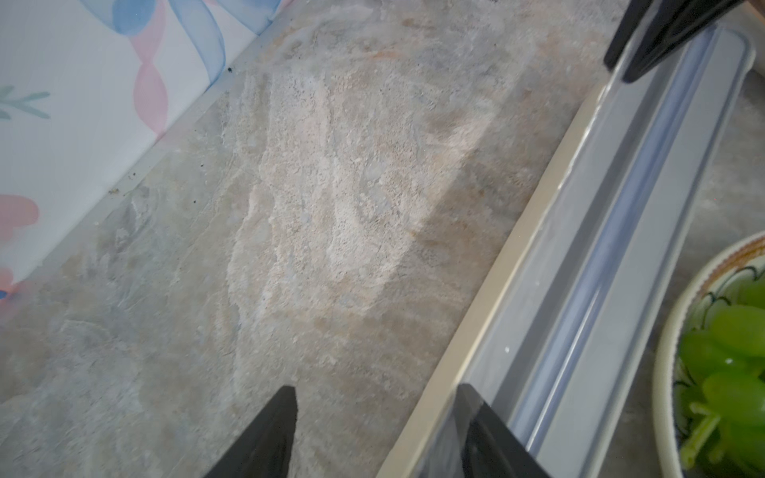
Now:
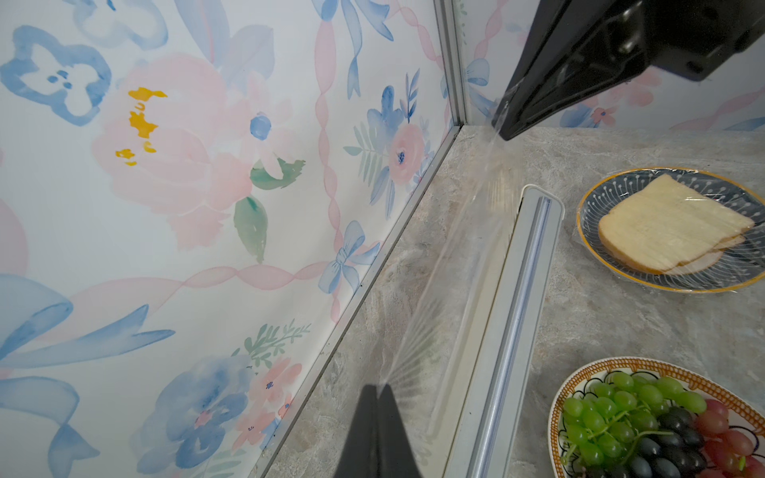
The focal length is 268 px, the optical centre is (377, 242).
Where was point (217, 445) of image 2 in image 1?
out of view
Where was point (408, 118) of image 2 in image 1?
out of view
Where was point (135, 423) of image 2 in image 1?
out of view
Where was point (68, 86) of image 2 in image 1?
out of view
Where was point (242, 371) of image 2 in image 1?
out of view
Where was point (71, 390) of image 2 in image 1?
out of view
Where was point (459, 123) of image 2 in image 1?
out of view
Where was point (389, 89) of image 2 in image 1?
out of view
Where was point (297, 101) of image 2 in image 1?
out of view
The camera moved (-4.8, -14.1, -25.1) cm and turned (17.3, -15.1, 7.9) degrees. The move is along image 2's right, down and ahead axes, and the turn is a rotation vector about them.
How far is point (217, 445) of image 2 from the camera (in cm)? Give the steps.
Match in image 1: out of view, so can't triangulate
Depth ≈ 39.5 cm
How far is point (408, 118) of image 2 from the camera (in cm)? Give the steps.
Match in image 1: out of view, so can't triangulate
Depth ≈ 59.0 cm
